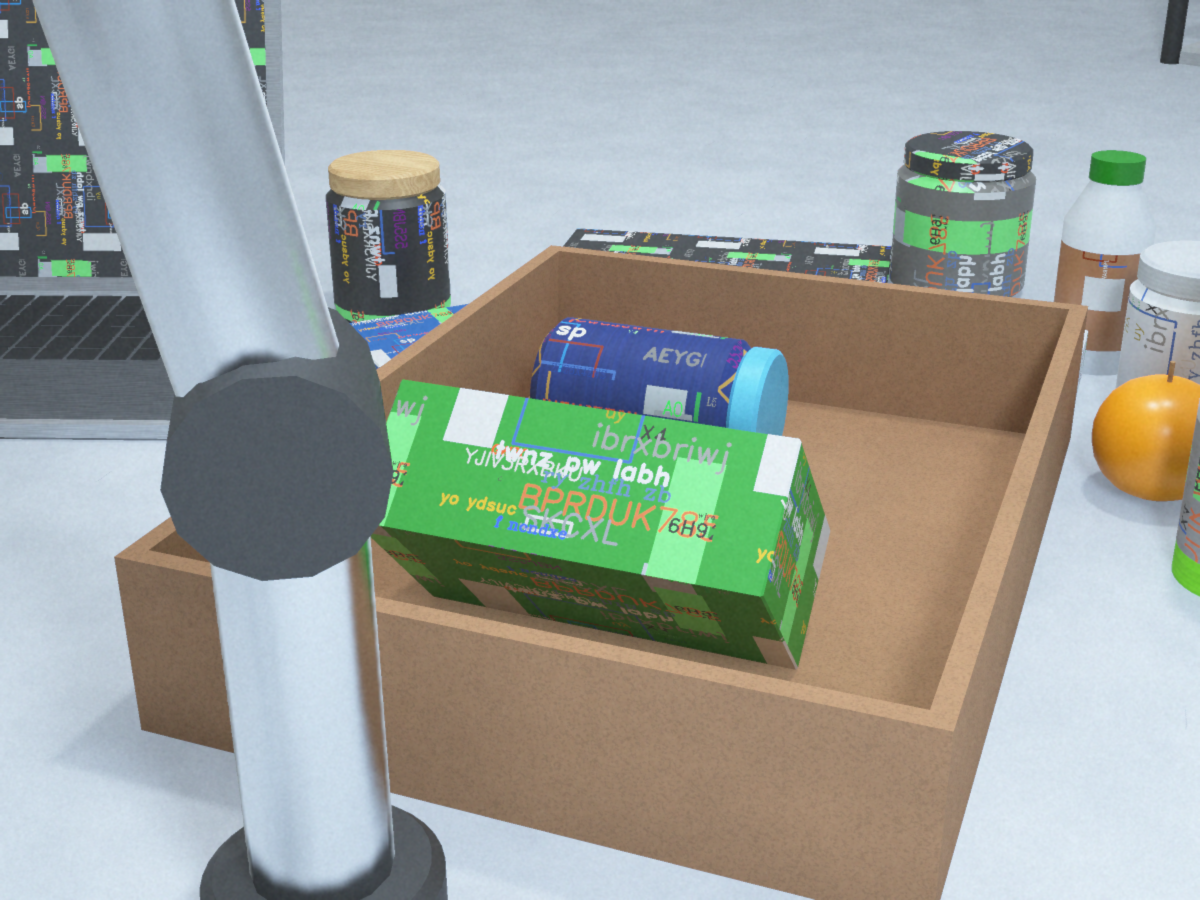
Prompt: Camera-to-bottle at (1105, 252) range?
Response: Maybe 87.4cm.

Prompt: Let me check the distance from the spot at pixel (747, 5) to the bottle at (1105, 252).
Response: Best guess: 138.1cm.

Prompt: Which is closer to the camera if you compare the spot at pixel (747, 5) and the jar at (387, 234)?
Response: The nearer one is the jar at (387, 234).

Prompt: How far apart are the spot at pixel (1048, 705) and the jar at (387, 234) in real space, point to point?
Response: Roughly 51.9cm in a straight line.

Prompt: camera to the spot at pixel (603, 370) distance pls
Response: About 75.7cm.

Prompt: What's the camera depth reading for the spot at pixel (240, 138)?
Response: 35.6cm, roughly.

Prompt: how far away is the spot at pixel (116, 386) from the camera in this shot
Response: Approximately 86.7cm.

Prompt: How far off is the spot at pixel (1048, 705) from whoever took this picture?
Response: Roughly 59.8cm.

